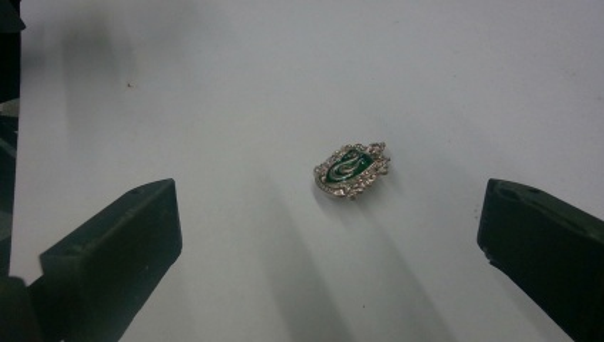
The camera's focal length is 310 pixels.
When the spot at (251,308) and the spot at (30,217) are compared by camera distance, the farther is the spot at (30,217).
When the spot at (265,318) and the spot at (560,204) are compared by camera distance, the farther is the spot at (265,318).
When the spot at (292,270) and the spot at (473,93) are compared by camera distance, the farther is the spot at (473,93).
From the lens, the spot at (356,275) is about 5 inches away.
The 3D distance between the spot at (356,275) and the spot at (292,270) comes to 1 inch.
